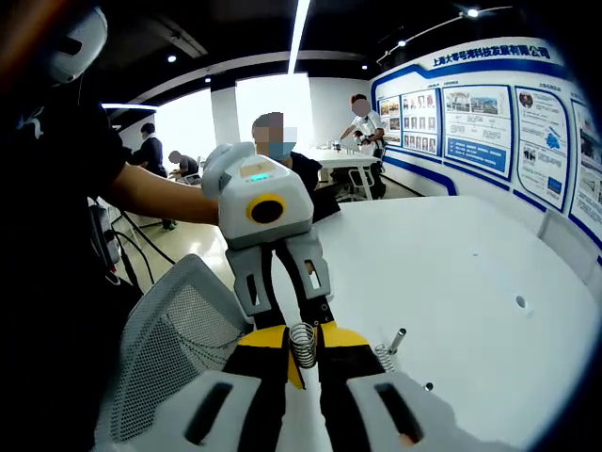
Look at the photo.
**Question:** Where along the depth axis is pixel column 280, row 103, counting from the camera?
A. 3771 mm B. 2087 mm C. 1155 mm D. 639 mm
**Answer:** A

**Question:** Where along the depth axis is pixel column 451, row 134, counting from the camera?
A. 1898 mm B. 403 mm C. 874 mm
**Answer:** A

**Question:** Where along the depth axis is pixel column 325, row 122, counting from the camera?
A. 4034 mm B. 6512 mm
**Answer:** A

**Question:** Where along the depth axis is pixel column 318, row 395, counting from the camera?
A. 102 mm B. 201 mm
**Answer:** B

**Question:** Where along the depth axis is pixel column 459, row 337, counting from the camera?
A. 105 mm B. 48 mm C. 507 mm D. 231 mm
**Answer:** D

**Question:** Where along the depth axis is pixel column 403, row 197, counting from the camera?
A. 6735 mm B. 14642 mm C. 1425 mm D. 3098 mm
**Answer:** D

